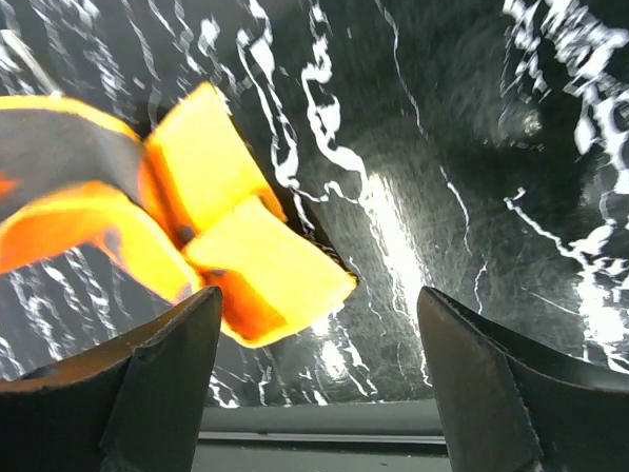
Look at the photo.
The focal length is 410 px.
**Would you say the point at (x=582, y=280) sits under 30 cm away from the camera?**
yes

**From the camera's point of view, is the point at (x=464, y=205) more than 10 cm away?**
yes

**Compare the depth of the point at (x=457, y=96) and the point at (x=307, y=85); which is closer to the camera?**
point at (x=457, y=96)

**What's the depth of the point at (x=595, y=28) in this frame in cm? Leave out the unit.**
18.4

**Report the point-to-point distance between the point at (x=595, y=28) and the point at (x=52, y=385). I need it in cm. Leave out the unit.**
23.8

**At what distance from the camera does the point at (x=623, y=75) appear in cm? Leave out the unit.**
18.3

